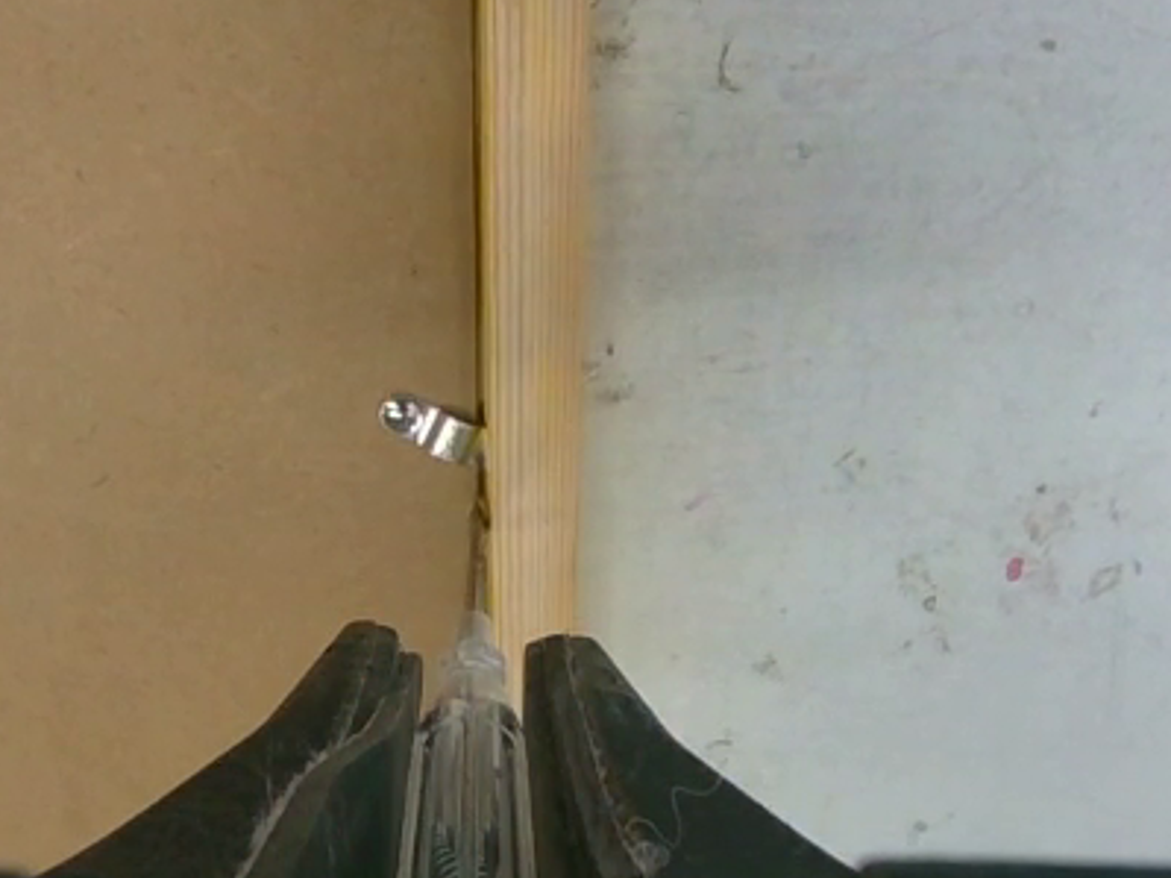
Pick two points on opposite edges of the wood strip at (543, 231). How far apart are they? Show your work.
True span ~ 1.8 cm
Edge pixels: (479, 231), (585, 231)
Span in pixels = 585 - 479 = 106 px
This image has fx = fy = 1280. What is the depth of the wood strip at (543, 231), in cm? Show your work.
Distance from the camera = focal length * true span / span in pixels = 1280 * 1.8 / 106 = 21.7 cm
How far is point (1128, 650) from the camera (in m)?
0.267
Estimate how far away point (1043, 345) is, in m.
0.233
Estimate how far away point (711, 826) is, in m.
0.083
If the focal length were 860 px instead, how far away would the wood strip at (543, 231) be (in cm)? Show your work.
Distance from the camera = focal length * true span / span in pixels = 860 * 1.8 / 106 = 14.6 cm
